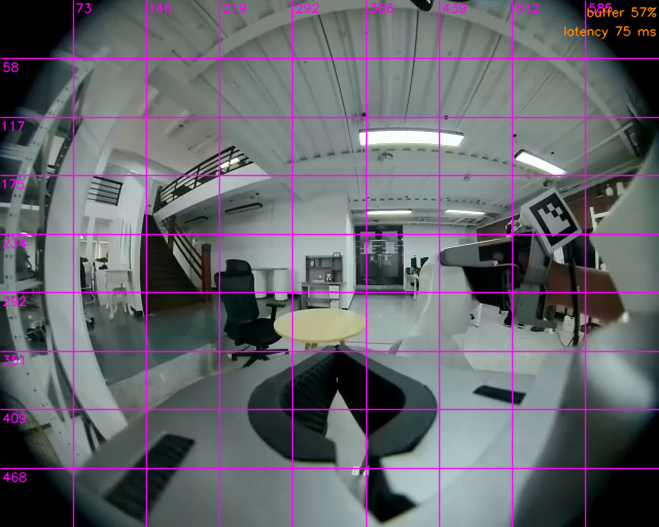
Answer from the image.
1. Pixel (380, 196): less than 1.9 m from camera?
no
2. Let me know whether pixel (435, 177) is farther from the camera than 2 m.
yes
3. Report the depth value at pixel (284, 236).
3.82 m
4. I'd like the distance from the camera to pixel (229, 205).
3.78 m
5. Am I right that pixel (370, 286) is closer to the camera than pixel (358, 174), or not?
no
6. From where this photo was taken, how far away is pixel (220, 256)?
4.22 m
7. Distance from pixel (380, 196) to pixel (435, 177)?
1.45 m
